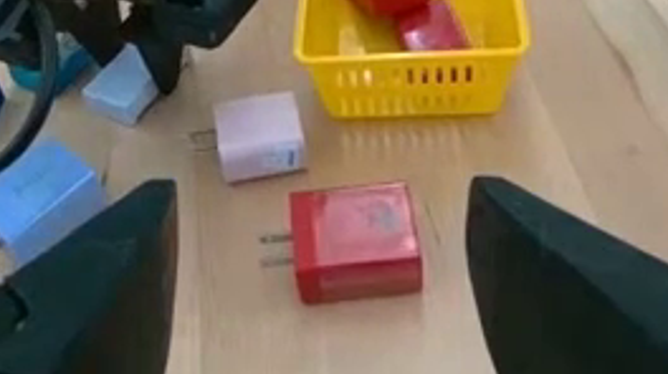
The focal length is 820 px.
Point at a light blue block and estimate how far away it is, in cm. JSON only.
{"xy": [41, 198], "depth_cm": 40.3}
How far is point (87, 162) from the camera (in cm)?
45.3
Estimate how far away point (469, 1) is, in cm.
49.7
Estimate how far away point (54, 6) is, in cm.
38.0
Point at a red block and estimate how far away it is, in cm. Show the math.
Pixel: (355, 246)
Opposite edges: (294, 249), (415, 236)
Apparent size = √((415 − 294)² + (249 − 236)²) = 122 px
Physical size ≈ 5.2 cm
Distance = focal length × physical size ÷ apparent size = 820 × 5.2 ÷ 122 = 35.0 cm
